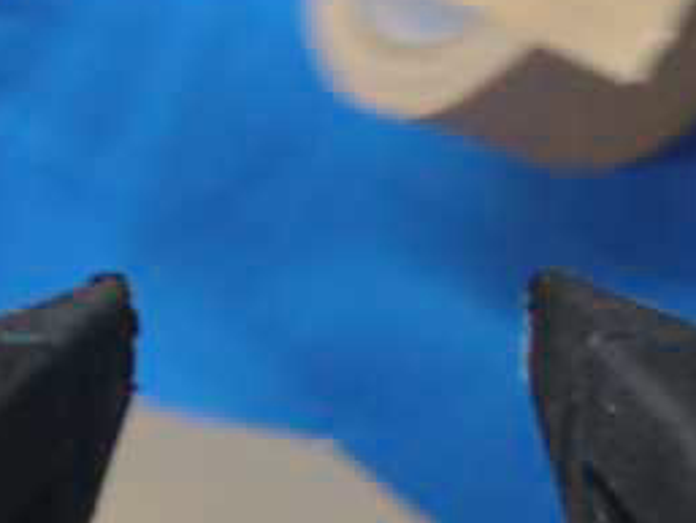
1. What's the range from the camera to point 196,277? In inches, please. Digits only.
18.3
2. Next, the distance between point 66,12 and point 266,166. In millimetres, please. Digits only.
168
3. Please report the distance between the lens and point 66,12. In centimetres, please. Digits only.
58.8
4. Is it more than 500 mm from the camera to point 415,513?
no
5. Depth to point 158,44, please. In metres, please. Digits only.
0.524
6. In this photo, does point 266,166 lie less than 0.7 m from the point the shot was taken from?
yes
